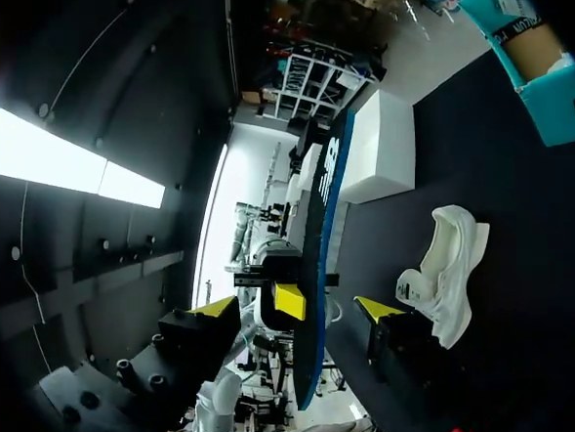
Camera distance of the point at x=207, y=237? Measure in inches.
about 186.8 in

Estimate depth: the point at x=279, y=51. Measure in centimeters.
about 244.0 cm

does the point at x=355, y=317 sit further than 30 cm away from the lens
yep

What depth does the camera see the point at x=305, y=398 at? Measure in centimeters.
about 10.8 cm

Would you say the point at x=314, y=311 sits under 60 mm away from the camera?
nope

